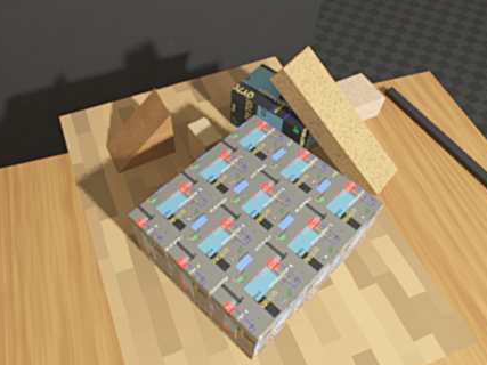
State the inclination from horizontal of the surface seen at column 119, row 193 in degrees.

roughly 0 degrees

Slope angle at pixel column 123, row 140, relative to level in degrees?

roughly 40 degrees

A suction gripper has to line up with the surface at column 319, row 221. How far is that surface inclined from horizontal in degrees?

roughly 0 degrees

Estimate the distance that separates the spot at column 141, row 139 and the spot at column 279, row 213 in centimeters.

roughly 19cm

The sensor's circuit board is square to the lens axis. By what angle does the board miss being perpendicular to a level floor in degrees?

roughly 55 degrees

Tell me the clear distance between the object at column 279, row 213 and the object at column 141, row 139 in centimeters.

roughly 7cm

